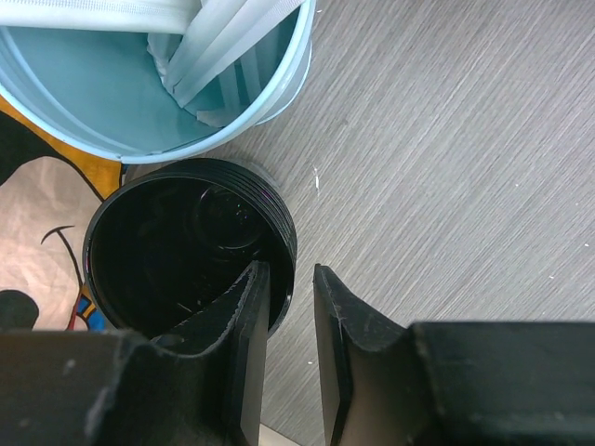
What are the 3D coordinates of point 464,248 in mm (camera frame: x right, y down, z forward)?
(129, 18, 282)

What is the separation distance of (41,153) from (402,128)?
0.219 m

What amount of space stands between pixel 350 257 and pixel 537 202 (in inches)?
5.70

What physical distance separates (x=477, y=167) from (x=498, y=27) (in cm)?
9.1

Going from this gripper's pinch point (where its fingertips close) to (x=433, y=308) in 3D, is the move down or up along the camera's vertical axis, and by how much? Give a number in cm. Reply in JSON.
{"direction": "down", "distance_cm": 5.1}

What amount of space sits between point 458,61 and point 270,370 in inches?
11.18

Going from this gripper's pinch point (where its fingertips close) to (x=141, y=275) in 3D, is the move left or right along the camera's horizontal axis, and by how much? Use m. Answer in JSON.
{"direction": "left", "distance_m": 0.076}

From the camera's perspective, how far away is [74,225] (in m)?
0.219

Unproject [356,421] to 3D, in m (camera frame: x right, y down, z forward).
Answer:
(0.010, 0.034, 0.063)

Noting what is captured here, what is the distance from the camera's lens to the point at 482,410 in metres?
0.030

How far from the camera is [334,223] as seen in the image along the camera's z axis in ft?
0.913

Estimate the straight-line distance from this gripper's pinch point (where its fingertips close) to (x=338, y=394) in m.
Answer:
0.084

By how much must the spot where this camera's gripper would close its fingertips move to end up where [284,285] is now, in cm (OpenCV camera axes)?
(-0.3, 1.0, 2.1)

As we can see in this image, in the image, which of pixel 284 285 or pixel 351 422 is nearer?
pixel 351 422

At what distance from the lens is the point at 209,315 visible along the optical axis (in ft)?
0.292

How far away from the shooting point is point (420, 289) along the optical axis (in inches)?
11.61

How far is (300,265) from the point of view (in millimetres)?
290

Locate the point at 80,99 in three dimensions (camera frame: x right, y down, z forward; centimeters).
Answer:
(-7.7, -4.4, 12.8)

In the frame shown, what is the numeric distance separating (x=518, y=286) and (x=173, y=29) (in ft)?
0.984

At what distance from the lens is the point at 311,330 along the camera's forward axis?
309 millimetres

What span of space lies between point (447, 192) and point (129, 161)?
22.7cm

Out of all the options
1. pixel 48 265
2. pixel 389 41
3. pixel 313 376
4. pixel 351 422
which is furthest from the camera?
pixel 313 376

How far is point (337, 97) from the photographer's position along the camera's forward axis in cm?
24.9

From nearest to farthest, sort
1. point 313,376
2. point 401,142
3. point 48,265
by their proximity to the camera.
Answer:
1. point 48,265
2. point 401,142
3. point 313,376

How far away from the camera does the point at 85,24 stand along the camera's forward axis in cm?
12.5

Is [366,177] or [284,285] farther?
[366,177]

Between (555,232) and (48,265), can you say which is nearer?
(48,265)
